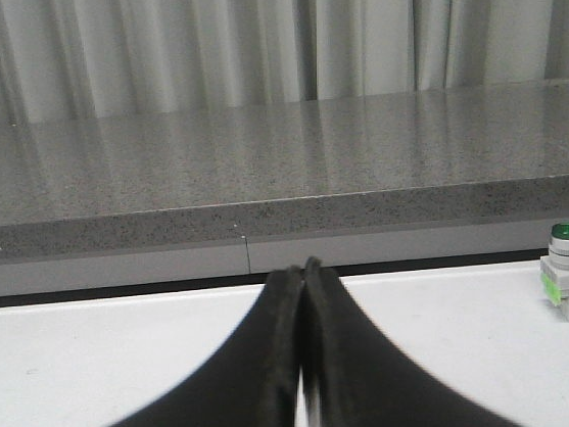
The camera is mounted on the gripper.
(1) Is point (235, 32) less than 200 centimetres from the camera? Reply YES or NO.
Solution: YES
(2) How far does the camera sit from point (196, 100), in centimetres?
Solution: 114.6
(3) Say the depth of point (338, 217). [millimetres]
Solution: 520
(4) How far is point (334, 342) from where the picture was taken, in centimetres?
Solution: 8.5
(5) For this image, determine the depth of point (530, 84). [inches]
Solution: 40.9
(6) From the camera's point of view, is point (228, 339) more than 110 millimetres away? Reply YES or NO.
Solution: NO
